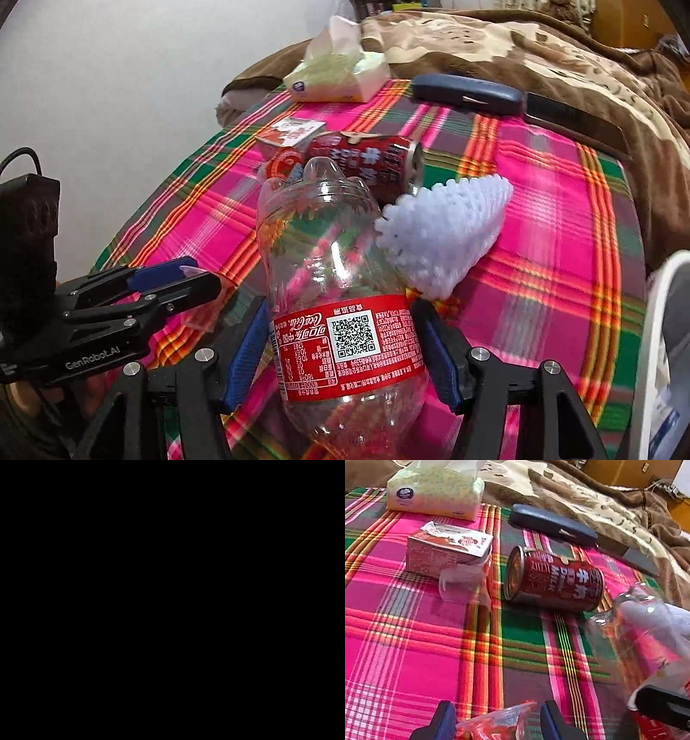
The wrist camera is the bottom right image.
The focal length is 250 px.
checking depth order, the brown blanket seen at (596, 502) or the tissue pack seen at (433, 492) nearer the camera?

Of the brown blanket seen at (596, 502) and the tissue pack seen at (433, 492), nearest the camera position is the tissue pack.

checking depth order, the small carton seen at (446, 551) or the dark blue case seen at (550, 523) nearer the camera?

Of the small carton seen at (446, 551) and the dark blue case seen at (550, 523), nearest the camera position is the small carton.

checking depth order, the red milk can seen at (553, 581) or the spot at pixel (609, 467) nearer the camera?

Of the red milk can seen at (553, 581) and the spot at pixel (609, 467), nearest the camera position is the red milk can seen at (553, 581).

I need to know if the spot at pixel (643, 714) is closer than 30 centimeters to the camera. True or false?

true

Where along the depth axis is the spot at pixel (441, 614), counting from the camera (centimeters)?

The distance from the camera to the spot at pixel (441, 614) is 18.5 centimeters.

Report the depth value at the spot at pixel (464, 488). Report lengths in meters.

The spot at pixel (464, 488) appears at a camera distance of 0.310 meters.

